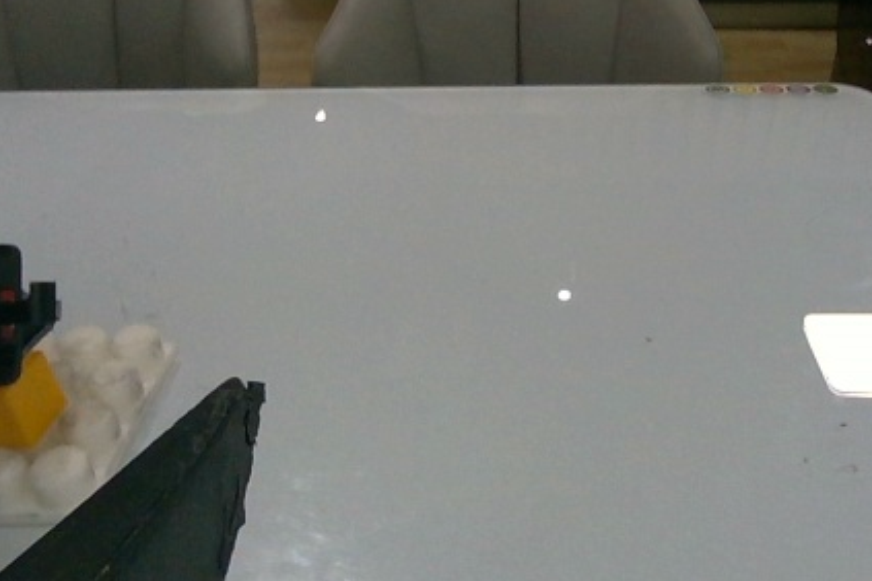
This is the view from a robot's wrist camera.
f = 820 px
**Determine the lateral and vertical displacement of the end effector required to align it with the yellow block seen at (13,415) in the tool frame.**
0.239 meters left; 0.214 meters down

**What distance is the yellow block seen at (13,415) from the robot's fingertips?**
0.384 meters

